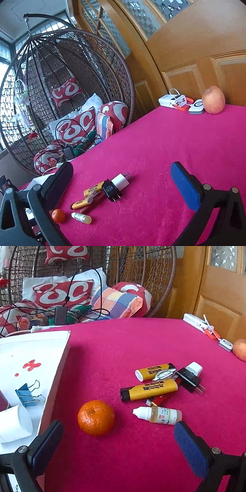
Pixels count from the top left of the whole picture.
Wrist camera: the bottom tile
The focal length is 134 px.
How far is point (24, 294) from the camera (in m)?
0.51
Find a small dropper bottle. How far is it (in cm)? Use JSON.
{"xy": [157, 415], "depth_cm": 15.1}
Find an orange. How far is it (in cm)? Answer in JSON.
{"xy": [96, 417], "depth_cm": 13.0}
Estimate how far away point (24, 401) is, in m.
0.15
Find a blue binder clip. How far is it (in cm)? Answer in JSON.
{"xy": [27, 393], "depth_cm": 14.0}
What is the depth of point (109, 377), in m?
0.21
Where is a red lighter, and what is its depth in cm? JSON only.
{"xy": [160, 398], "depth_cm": 17.6}
